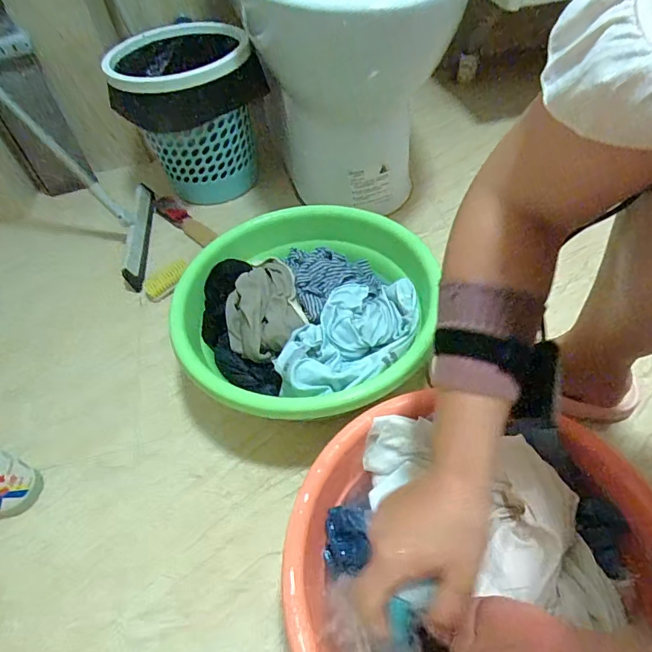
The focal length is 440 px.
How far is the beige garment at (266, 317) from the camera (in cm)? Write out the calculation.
Endpoints: (266, 260), (266, 361)
Real span ≈ 14.3 cm
Span in the image = 361 - 260 = 101 px
Distance from the camera = focal length × real span / span in the image = 440 × 14.3 / 101 = 62.3 cm
